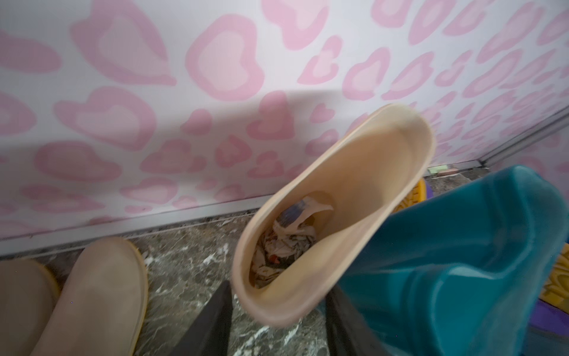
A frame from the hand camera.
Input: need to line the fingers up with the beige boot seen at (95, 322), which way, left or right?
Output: Left
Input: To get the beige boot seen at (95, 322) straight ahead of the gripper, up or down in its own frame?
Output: Down
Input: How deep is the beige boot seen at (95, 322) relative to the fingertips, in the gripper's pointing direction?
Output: About 0.063 m
